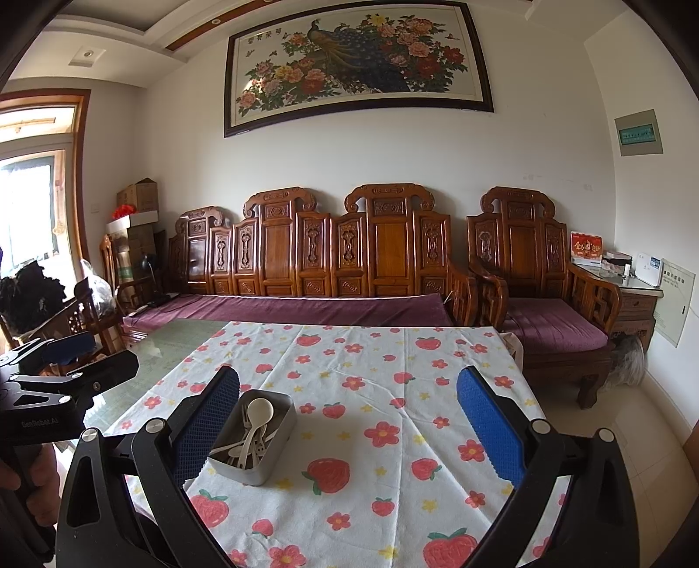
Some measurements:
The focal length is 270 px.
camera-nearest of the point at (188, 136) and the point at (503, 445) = the point at (503, 445)
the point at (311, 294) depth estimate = 5 feet
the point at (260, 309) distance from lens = 5 feet
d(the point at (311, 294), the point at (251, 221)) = 2 feet
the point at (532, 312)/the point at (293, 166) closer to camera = the point at (532, 312)
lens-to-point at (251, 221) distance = 6 feet
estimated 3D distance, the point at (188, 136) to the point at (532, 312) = 9 feet
